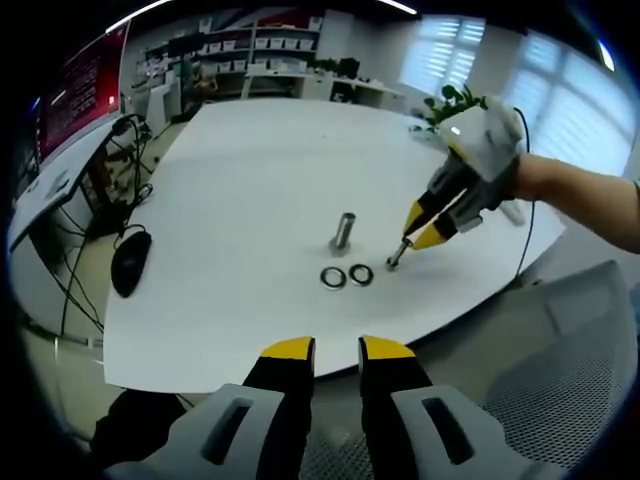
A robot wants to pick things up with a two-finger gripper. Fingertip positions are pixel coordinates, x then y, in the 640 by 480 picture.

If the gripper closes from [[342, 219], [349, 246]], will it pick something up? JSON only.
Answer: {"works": true}

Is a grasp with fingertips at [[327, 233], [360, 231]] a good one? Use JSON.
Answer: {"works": true}

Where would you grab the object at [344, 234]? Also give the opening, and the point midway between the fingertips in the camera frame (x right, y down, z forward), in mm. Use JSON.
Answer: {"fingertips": [[333, 235], [356, 229]], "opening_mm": 39, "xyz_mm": [18, -16, 298]}

